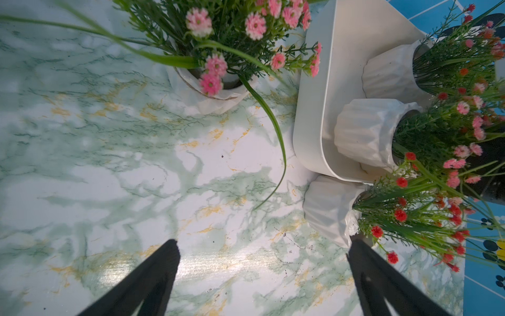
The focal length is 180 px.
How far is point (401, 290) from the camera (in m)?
0.063
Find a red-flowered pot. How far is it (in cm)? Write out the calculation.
Location: (328, 210)
Edge pixels: (322, 235), (340, 180)
Span in the image = sqrt((340 - 322)^2 + (235 - 180)^2) = 58 px
Physical span ≈ 7.9 cm
Depth = focal length * physical span / span in the image = 180 * 7.9 / 58 = 24.5 cm
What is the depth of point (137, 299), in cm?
6.6
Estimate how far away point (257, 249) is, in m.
0.254
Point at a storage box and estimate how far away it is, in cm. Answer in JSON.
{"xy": [308, 115], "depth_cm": 23.2}
